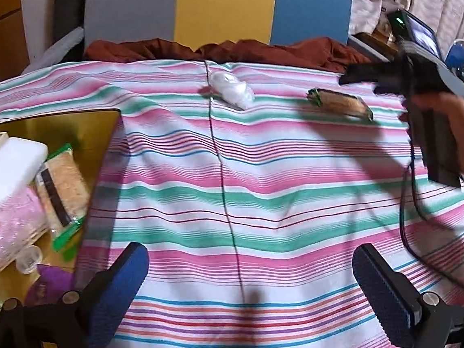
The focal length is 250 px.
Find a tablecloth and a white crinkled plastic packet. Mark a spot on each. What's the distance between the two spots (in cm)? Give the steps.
Tablecloth: at (251, 192), depth ≈ 23.2 cm
White crinkled plastic packet: at (231, 88), depth ≈ 32.2 cm
Gap in the image plane ≈ 13.4 cm
Depth gap = 32.2 - 23.2 = 9.0 cm
Straight-line distance = √(gap in the image plane² + depth gap²) = √(13.4² + 9.0²) = 16.1 cm
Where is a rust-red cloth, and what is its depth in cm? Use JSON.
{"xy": [251, 49], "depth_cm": 46.5}
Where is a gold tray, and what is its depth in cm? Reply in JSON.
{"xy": [48, 127], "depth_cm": 20.8}
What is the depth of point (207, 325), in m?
0.139
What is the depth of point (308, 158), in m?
0.273
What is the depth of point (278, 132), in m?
0.300
